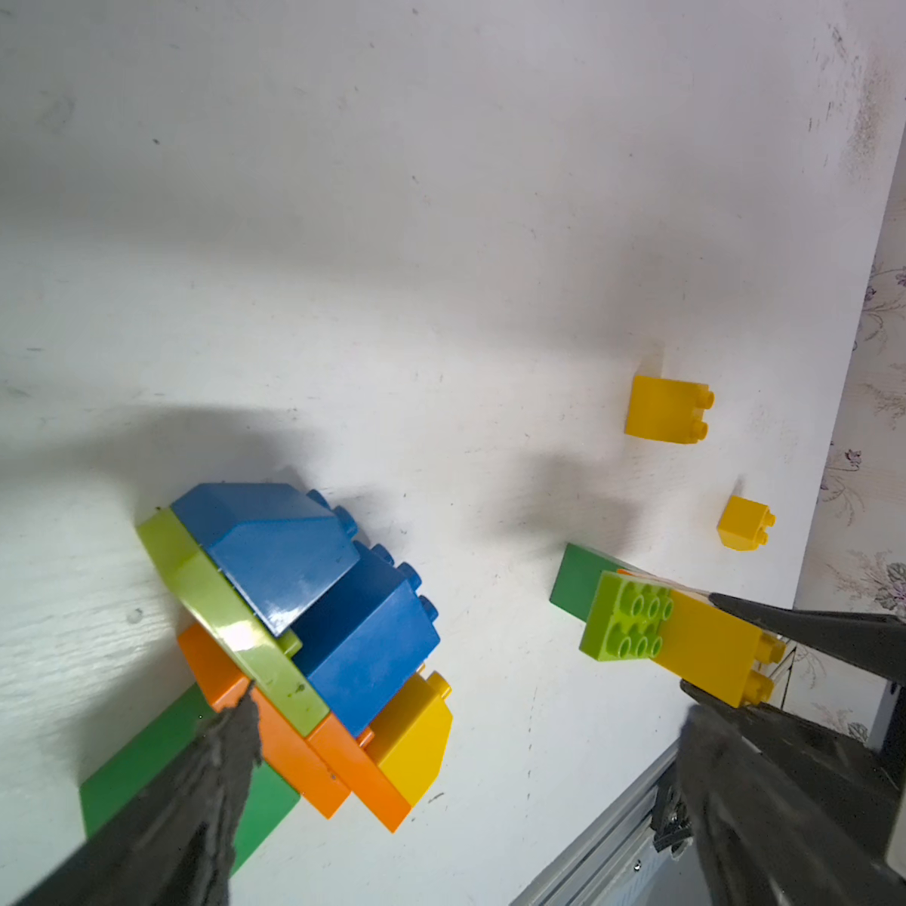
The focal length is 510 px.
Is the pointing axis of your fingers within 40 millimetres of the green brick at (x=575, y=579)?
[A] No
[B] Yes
A
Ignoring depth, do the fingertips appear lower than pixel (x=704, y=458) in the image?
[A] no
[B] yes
B
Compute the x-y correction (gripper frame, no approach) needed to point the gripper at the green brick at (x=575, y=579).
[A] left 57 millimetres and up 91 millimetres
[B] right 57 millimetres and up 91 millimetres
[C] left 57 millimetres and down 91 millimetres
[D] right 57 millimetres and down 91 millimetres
D
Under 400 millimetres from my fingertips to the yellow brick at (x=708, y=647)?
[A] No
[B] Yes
B
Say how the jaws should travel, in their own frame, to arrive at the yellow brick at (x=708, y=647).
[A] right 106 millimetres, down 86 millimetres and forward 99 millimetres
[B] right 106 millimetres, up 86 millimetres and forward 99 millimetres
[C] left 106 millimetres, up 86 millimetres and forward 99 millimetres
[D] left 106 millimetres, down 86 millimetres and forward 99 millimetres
A
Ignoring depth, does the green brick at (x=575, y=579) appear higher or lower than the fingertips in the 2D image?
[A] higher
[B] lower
A
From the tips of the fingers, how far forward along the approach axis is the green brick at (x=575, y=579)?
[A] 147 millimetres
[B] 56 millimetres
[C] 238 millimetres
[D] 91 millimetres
A
